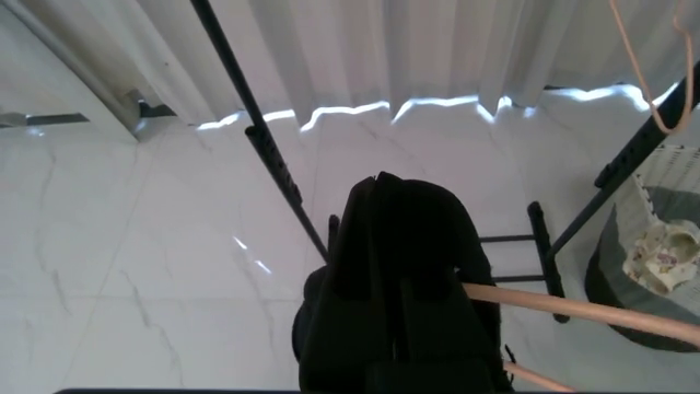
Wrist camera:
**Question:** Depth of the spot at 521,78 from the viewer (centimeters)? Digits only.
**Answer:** 138.1

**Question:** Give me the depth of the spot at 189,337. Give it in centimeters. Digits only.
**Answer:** 119.1

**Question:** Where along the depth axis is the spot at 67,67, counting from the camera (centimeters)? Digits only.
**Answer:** 135.4

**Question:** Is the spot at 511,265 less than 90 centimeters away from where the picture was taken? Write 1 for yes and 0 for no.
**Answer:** 0

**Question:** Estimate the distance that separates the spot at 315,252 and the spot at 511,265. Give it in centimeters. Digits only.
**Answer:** 66.6

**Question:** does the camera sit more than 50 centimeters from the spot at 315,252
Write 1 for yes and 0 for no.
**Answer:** 1

